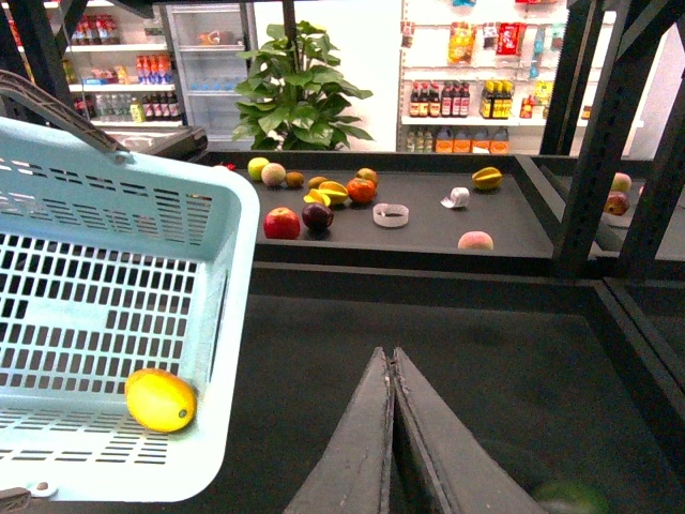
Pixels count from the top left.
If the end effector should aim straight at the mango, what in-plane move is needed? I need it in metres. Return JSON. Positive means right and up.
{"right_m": -0.193, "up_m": -0.268}

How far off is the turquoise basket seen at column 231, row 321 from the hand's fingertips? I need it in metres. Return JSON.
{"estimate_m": 0.294}

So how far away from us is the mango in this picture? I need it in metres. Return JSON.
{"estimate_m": 0.431}

